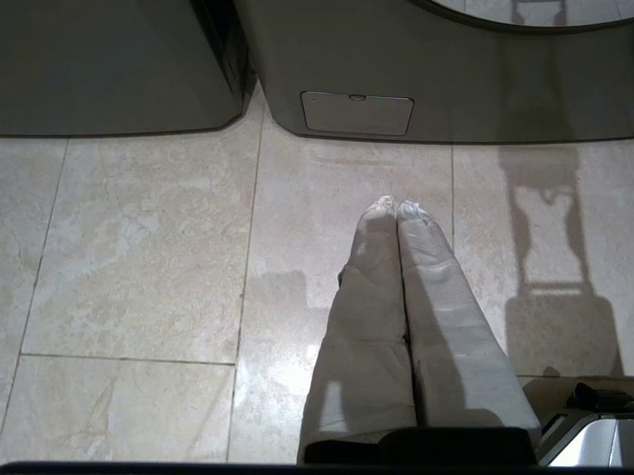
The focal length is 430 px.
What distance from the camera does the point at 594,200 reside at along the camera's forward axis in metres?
0.699

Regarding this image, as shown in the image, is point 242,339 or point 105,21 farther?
point 242,339

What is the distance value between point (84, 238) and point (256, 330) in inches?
12.97

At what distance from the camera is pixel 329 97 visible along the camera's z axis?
62.8 cm

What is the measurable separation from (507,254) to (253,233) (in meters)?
0.421

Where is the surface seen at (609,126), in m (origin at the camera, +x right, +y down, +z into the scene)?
(0.478, -0.182, 0.666)

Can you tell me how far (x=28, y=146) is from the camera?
2.628ft

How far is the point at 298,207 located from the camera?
28.94 inches

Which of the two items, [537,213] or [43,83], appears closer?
[43,83]

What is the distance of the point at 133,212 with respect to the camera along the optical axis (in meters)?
0.755

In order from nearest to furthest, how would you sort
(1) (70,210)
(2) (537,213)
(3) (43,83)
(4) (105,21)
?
1. (4) (105,21)
2. (3) (43,83)
3. (2) (537,213)
4. (1) (70,210)

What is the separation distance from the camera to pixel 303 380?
66.4cm

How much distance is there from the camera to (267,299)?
0.699 metres

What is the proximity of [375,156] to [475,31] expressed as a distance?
0.302 m

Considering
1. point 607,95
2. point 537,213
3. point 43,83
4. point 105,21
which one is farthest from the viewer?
point 537,213

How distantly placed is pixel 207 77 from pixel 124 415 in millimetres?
518

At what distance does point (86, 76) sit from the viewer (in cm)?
61.9

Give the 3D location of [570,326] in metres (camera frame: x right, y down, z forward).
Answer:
(0.403, 0.142, 0.649)

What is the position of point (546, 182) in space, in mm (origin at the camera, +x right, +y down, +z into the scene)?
(396, -96, 714)

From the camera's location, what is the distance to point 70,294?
72.8 cm

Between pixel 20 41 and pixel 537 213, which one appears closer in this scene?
pixel 20 41

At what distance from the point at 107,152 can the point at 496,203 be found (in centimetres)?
67.9

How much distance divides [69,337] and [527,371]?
2.354ft
